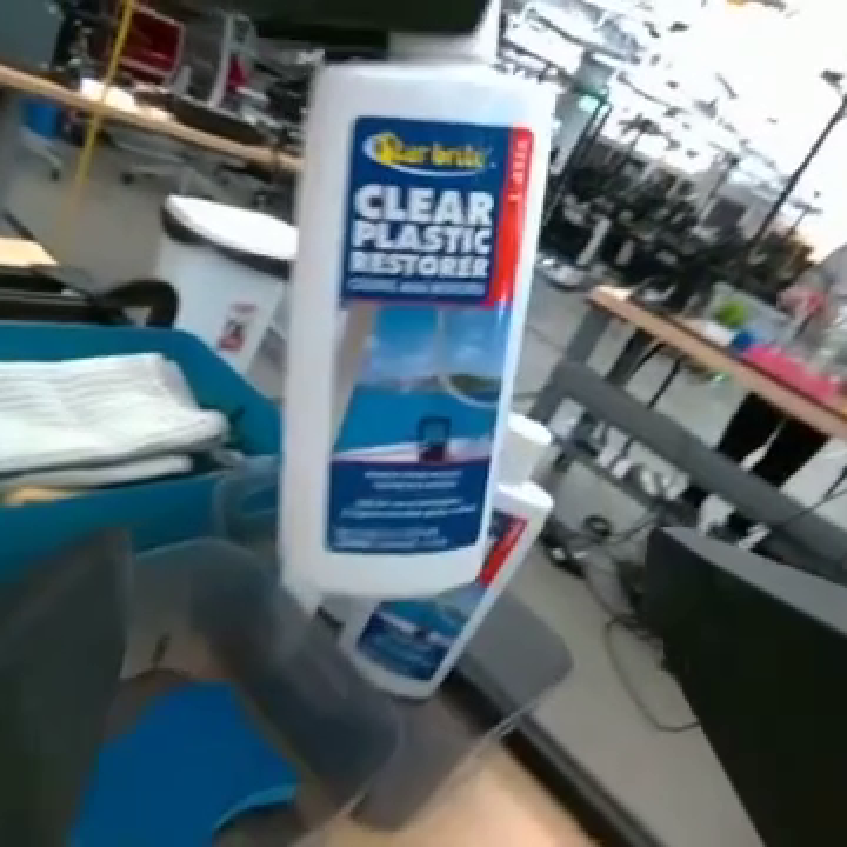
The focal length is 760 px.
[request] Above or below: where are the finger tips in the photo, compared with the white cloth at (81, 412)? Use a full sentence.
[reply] In the photo, the finger tips are below the white cloth at (81, 412).
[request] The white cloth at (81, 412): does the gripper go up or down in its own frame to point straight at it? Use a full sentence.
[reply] In gripper coordinates, the vertical direction toward the white cloth at (81, 412) is down.
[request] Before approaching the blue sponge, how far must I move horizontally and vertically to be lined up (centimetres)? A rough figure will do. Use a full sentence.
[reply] To line the gripper up with the blue sponge, it should move 7 cm left and 20 cm down.
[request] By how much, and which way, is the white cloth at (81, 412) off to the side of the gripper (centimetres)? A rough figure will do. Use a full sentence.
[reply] Relative to the jaws, the side-to-side position of the white cloth at (81, 412) is 17 cm left.
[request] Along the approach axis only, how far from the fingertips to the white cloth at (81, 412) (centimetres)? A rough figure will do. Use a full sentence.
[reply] Only counting the approach direction, the white cloth at (81, 412) is forward of the fingertip plane by 36 cm.
